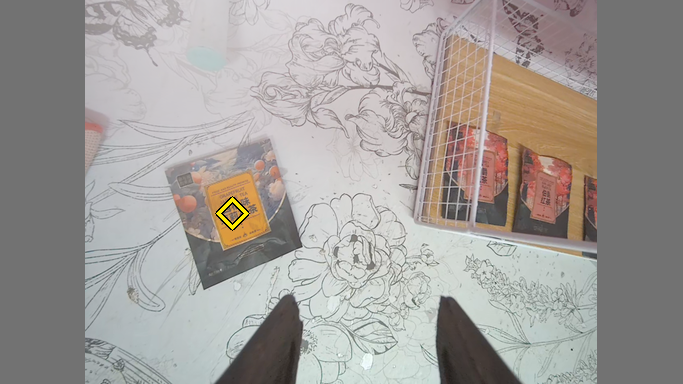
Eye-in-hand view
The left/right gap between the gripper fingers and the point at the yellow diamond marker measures 10.9 cm to the left.
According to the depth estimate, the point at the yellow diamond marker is 21.8 cm from the camera.
